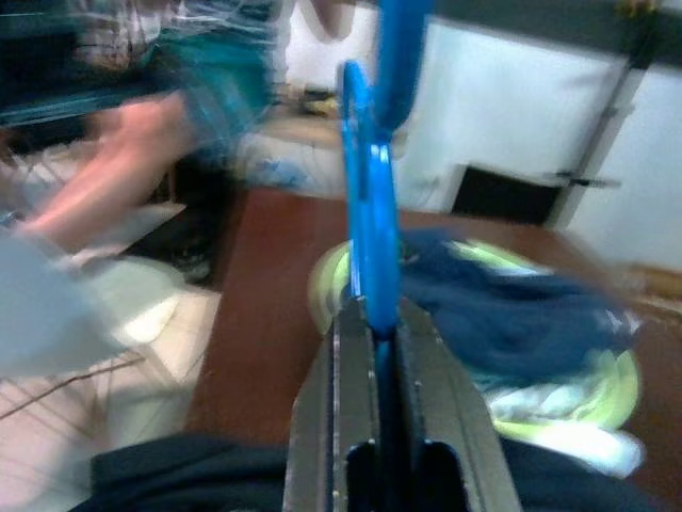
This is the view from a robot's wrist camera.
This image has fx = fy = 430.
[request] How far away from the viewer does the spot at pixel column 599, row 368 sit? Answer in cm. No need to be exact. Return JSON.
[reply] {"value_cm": 37}
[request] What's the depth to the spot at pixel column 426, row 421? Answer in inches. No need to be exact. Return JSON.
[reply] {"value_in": 3}
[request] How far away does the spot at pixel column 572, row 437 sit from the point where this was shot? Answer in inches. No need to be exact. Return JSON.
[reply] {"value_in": 12}
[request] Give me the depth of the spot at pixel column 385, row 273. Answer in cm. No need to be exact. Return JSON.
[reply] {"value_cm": 8}
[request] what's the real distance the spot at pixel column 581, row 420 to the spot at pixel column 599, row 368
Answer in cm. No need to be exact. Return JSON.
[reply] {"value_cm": 5}
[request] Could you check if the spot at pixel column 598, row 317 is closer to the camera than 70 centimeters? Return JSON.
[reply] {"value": true}
